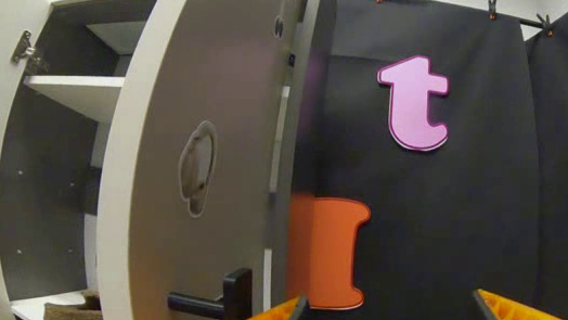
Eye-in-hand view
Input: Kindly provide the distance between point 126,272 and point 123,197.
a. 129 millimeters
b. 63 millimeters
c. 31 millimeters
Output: c.
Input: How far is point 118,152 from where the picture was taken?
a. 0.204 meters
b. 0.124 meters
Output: b.
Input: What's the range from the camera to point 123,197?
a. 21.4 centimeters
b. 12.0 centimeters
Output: b.
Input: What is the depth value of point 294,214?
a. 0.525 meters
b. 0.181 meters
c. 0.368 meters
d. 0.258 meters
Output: c.
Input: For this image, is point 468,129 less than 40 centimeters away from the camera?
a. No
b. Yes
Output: a.
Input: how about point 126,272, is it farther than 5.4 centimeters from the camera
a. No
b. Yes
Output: b.
